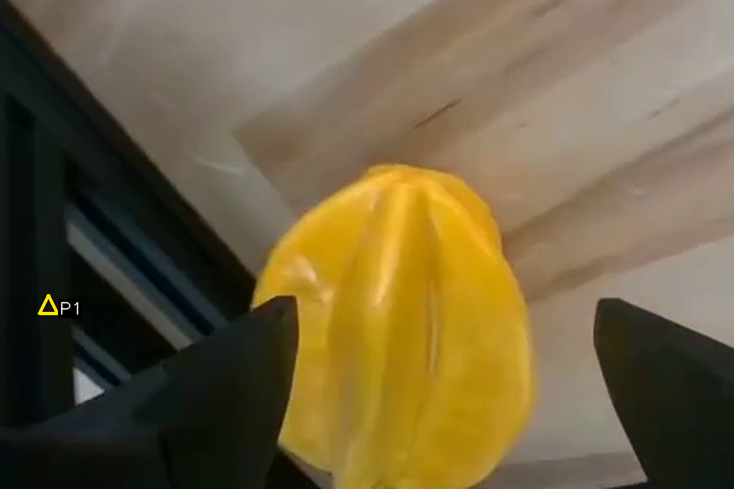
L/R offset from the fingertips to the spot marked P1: left 9.8 cm
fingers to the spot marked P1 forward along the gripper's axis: 2.1 cm
